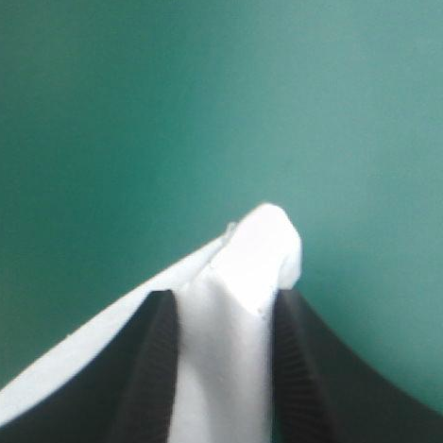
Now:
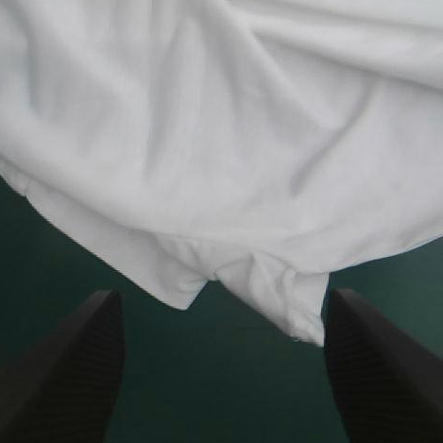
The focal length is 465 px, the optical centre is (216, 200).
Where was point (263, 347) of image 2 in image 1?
out of view
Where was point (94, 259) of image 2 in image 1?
out of view
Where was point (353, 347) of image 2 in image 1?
on the gripper
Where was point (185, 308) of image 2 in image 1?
out of view
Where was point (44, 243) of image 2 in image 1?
out of view
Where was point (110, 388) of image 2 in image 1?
on the gripper
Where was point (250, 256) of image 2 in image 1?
out of view
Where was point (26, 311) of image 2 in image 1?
out of view
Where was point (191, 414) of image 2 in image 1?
out of view
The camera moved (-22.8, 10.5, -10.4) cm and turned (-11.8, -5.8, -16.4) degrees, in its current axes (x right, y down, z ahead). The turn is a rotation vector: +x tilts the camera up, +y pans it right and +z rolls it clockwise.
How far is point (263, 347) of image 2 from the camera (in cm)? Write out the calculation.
Same point in image 1: out of view, so can't triangulate
Depth ≈ 28.5 cm
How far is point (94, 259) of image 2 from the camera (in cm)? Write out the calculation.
Same point in image 1: out of view, so can't triangulate
Depth ≈ 31.4 cm
